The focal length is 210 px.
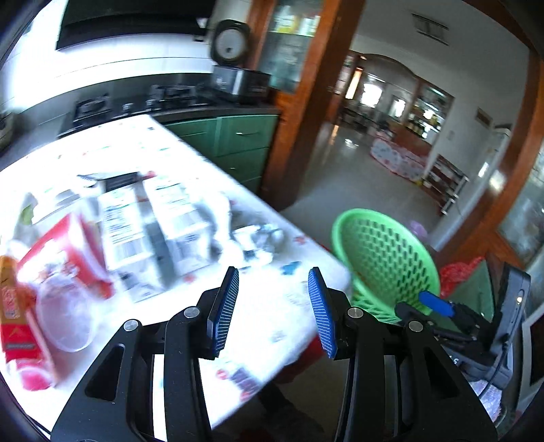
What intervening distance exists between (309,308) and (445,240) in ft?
5.749

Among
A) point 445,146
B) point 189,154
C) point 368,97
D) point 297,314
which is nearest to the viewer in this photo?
point 297,314

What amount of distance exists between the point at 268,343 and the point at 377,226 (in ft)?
1.284

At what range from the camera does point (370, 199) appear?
2183 millimetres

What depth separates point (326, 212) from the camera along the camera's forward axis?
1.762 m

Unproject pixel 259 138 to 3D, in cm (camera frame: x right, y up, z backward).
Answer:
(-8.0, 45.0, -110.3)

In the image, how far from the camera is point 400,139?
151.05 inches

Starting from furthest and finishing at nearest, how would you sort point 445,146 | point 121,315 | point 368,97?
point 368,97
point 445,146
point 121,315

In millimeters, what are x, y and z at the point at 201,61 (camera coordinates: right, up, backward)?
(-453, 998, -985)

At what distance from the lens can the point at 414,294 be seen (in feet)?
1.220

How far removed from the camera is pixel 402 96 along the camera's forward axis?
3609 mm

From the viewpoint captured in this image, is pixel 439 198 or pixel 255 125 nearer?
pixel 255 125

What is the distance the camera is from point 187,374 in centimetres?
4.4

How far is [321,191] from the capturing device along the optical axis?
1.996 meters

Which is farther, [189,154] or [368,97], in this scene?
[368,97]

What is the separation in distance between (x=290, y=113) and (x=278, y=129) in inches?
5.16

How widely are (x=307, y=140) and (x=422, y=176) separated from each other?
335.8cm

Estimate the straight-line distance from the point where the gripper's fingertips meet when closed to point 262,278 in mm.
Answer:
109

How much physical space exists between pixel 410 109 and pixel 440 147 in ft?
4.174

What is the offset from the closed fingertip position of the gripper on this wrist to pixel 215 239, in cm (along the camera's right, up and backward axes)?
(-5.9, 1.4, -7.5)

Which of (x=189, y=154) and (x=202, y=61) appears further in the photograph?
(x=202, y=61)

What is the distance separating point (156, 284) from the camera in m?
0.175

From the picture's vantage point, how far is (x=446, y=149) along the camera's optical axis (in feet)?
9.134

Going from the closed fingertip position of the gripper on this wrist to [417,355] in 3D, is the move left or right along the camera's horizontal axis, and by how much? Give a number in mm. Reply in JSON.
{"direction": "right", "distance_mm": 49}

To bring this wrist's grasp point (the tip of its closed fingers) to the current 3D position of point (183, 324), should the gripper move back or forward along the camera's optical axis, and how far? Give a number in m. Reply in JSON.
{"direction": "back", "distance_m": 0.065}

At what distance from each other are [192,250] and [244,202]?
0.152 metres

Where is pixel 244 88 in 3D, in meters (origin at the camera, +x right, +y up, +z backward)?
(-0.141, 0.634, -0.871)
